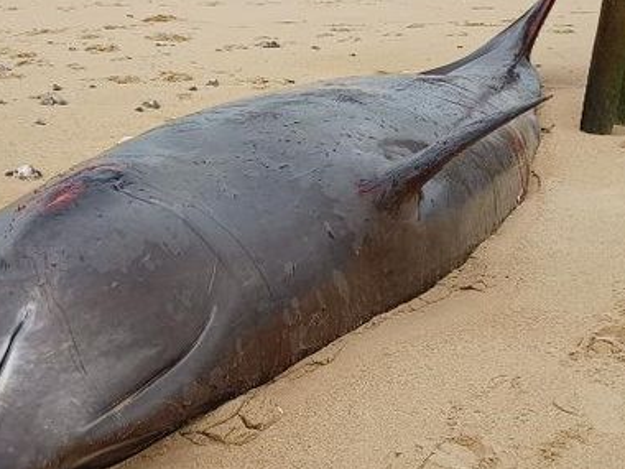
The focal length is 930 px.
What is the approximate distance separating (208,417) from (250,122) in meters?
0.97

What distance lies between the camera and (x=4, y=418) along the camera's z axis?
177cm

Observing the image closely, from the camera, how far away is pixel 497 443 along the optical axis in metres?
2.29

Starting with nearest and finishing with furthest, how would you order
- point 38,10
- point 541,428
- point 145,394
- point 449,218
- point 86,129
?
point 145,394 < point 541,428 < point 449,218 < point 86,129 < point 38,10

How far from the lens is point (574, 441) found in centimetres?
229

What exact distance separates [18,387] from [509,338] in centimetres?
151

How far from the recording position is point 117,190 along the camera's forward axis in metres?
2.22

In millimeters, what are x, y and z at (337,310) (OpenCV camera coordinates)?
(68, 205, 2519)

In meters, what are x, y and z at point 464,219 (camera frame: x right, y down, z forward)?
(0.50, -0.05, 3.10)

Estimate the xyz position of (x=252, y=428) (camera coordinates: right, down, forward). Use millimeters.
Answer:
(-148, 478, 2275)

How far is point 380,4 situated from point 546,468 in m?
7.50

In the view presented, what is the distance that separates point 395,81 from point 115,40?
13.4 ft

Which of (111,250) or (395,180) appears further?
(395,180)

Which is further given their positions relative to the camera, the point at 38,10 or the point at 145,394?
the point at 38,10

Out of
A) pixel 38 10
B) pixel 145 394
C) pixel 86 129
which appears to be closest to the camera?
pixel 145 394

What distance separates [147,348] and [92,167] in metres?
0.60

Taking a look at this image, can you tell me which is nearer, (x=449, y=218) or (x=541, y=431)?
(x=541, y=431)

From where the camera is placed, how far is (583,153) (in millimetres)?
4442

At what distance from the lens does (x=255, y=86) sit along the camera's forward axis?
5.69 m

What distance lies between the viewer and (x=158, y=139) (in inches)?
105

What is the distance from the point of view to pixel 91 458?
1930mm

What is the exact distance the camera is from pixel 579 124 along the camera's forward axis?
15.9 ft

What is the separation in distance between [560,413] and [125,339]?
1139 millimetres
